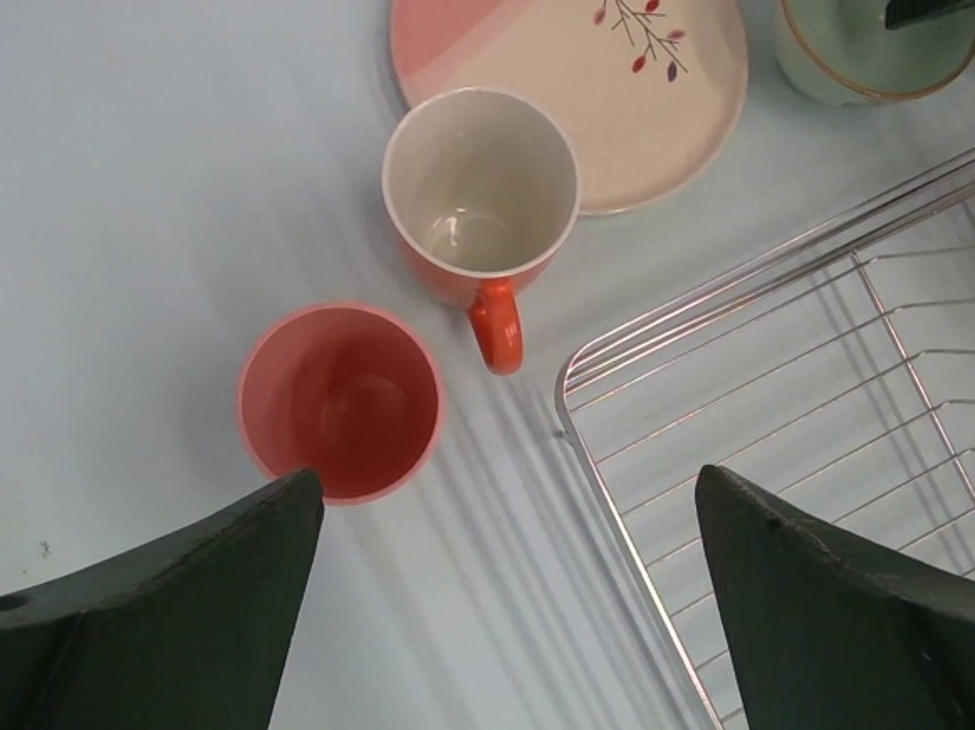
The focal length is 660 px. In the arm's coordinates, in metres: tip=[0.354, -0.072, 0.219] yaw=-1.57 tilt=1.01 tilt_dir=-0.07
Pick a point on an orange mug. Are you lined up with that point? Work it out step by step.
Orange mug: pixel (480, 172)
Going straight down, the gripper lands at: (468, 490)
Offset right in the picture ≈ 0.003 m
Offset up in the picture ≈ 0.158 m
Picture right, in the arm's axes = (cos(yaw), sin(yaw)) = (cos(-1.57), sin(-1.57)) = (0.001, -1.000)
Picture up, in the arm's axes = (-sin(yaw), cos(yaw)) = (1.000, 0.001)
Move = offset right × picture right + offset up × picture up = 0.003 × (0.001, -1.000) + 0.158 × (1.000, 0.001) = (0.158, -0.003) m
Goal = tip + move = (0.354, -0.072) + (0.158, -0.003) = (0.512, -0.075) m
Distance to move = √(0.158² + (-0.003)²) = 0.158 m
Lined up (within 0.02 m)? 0.158 ≥ 0.02, so no
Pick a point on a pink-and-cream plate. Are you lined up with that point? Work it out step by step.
Pink-and-cream plate: pixel (640, 79)
Going straight down, the gripper lands at: (468, 490)
Offset right in the picture ≈ 0.099 m
Offset up in the picture ≈ 0.240 m
Picture right, in the arm's axes = (cos(yaw), sin(yaw)) = (cos(-1.57), sin(-1.57)) = (0.001, -1.000)
Picture up, in the arm's axes = (-sin(yaw), cos(yaw)) = (1.000, 0.001)
Move = offset right × picture right + offset up × picture up = 0.099 × (0.001, -1.000) + 0.240 × (1.000, 0.001) = (0.240, -0.099) m
Goal = tip + move = (0.354, -0.072) + (0.240, -0.099) = (0.594, -0.171) m
Distance to move = √(0.240² + (-0.099)²) = 0.260 m
Lined up (within 0.02 m)? 0.260 ≥ 0.02, so no
